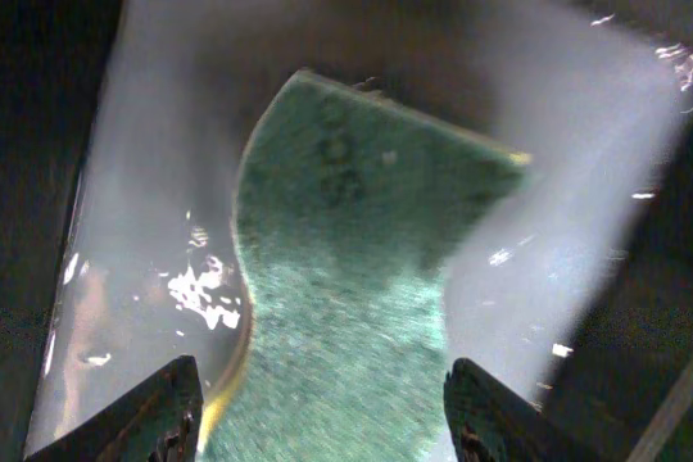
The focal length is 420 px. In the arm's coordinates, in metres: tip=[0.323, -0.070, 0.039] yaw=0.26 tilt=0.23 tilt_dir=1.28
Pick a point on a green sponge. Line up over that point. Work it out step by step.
Green sponge: at (347, 282)
Spot straight below the gripper: (312, 325)
Error right in the picture ≈ 0.010 m
Error up in the picture ≈ 0.013 m
Picture right, in the arm's axes = (cos(yaw), sin(yaw)) = (cos(0.26), sin(0.26)) = (0.966, 0.257)
Picture up, in the arm's axes = (-sin(yaw), cos(yaw)) = (-0.257, 0.966)
Move = error right × picture right + error up × picture up = 0.010 × (0.966, 0.257) + 0.013 × (-0.257, 0.966) = (0.006, 0.015) m
New position = tip + move = (0.323, -0.070) + (0.006, 0.015) = (0.329, -0.055) m
Distance to move = √(0.006² + 0.015²) = 0.016 m
Lined up before the move (within 0.02 m)? 0.016 < 0.02, so yes
